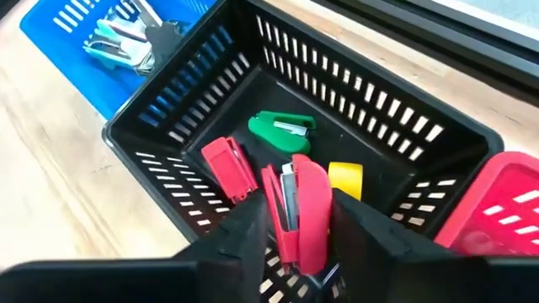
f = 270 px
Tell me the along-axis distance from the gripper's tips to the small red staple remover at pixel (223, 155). approximately 0.052 metres
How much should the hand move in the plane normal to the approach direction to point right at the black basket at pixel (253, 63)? left by 0.024 metres and up by 0.046 metres
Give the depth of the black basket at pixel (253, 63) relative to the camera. approximately 0.193 metres
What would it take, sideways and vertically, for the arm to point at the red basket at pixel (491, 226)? right by 0.096 metres and down by 0.025 metres
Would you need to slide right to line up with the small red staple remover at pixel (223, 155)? no
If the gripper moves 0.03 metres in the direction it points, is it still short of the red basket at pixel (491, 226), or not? no
